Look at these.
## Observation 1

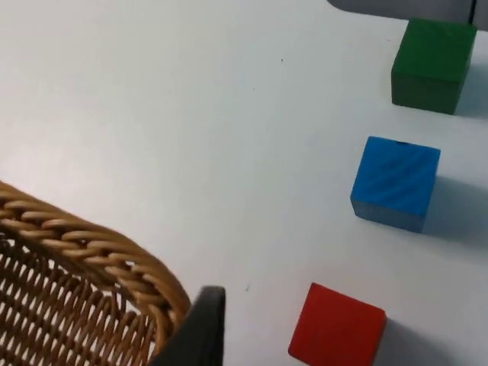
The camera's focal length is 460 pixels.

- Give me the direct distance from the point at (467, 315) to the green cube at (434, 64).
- The actual distance between the point at (467, 315) and the green cube at (434, 64) is close to 17.8 cm.
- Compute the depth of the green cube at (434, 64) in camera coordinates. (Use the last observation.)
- The green cube at (434, 64) appears at a camera distance of 33.9 cm.
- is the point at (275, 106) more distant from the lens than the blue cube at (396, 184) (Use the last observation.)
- Yes
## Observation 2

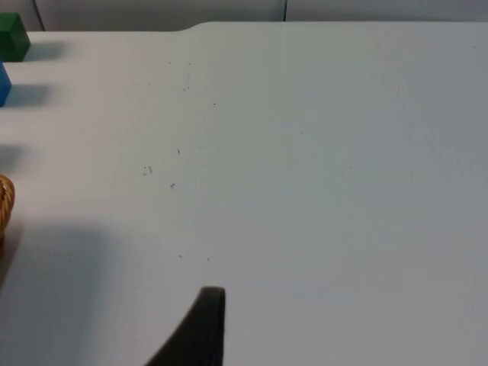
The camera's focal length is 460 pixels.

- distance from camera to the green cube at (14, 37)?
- From where the picture was taken, the green cube at (14, 37) is about 64.7 cm away.
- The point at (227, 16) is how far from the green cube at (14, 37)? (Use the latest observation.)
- The straight-line distance between the green cube at (14, 37) and the point at (227, 16) is 33.1 cm.
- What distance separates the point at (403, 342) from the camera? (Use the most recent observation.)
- Along the camera's viewing axis, the point at (403, 342) is 39.4 cm out.
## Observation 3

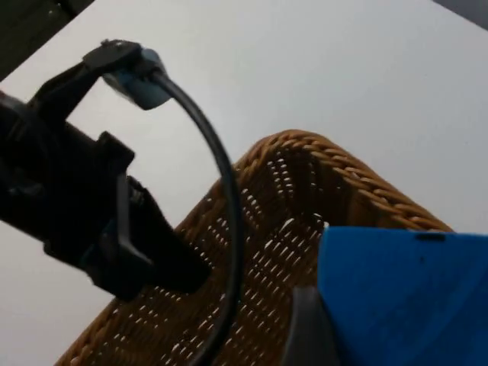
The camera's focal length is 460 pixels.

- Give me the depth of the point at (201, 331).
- Seen from the camera, the point at (201, 331) lies at a depth of 39.2 cm.
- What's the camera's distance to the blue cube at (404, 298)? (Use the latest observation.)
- As far as I can tell, the blue cube at (404, 298) is 10.8 cm from the camera.
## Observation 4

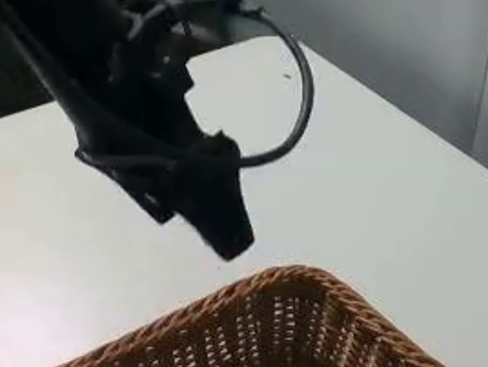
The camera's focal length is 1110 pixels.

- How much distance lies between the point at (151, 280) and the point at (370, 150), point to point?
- The point at (151, 280) and the point at (370, 150) are 26.5 cm apart.
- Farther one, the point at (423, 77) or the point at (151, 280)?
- Depth comparison of the point at (423, 77) and the point at (151, 280): the farther is the point at (423, 77).
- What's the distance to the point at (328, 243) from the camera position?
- The estimated depth of the point at (328, 243) from the camera is 88.7 cm.
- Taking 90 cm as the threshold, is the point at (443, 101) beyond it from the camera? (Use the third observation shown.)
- No
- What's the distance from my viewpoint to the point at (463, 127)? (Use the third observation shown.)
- The photo places the point at (463, 127) at a depth of 47.7 cm.
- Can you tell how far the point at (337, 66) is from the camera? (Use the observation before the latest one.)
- In camera coordinates, the point at (337, 66) has a depth of 53.2 cm.
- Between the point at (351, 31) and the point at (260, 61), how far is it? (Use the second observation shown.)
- The vector from the point at (260, 61) to the point at (351, 31) has a length of 16.2 cm.
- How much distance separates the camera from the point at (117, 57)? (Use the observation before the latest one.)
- From where the picture was taken, the point at (117, 57) is about 25.2 cm away.
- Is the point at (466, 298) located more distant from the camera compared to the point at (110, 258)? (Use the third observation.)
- No
